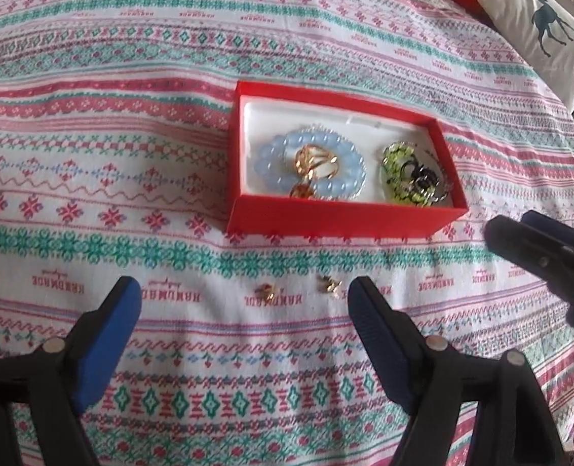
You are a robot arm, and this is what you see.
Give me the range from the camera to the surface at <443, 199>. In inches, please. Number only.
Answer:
8.9
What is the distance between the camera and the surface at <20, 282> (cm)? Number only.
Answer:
14.4
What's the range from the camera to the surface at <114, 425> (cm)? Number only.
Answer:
13.8
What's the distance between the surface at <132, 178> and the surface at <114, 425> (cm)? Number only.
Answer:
16.3
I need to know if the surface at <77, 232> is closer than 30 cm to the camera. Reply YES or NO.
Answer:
YES
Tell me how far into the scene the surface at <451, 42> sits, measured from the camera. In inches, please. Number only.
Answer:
16.1
